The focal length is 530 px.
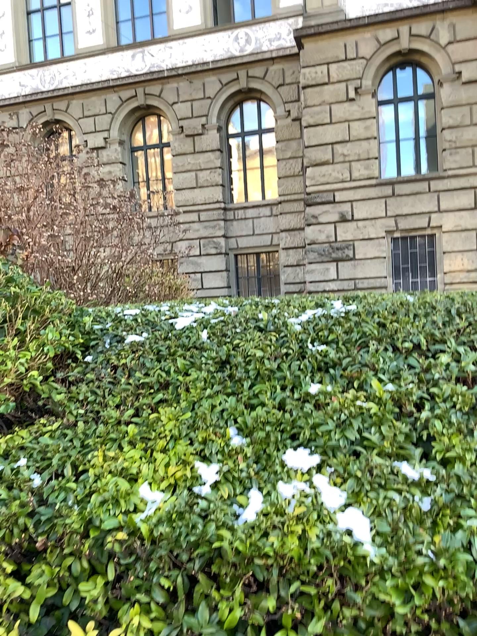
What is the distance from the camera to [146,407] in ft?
8.45

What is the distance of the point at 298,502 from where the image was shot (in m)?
2.00

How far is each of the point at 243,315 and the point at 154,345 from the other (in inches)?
24.5

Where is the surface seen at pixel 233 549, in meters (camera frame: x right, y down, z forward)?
(-0.01, 0.86, 1.90)

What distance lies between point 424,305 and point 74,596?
7.98 feet

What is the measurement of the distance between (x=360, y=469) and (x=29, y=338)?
196 cm

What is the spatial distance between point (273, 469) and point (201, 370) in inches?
29.5

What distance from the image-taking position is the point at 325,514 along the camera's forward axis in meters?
1.94

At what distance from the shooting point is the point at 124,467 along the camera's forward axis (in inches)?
89.1

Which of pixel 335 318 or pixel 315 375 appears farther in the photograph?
pixel 335 318

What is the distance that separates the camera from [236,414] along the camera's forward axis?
95.7 inches

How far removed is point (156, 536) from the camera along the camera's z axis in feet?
6.57

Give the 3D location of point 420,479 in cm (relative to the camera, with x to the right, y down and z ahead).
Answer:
(69, 63, 198)

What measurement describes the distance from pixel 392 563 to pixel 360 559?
0.11m

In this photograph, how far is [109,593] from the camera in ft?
6.68

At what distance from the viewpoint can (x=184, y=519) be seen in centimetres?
202

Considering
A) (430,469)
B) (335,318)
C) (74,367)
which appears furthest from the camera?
(335,318)

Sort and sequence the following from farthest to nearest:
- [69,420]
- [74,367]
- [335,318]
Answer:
[335,318], [74,367], [69,420]

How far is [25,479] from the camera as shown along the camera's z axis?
91.4 inches

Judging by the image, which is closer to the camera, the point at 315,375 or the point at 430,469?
the point at 430,469

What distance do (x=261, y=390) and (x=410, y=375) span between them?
2.34 feet

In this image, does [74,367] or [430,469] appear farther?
[74,367]

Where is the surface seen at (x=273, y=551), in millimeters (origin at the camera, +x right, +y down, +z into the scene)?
(126, 849, 1859)
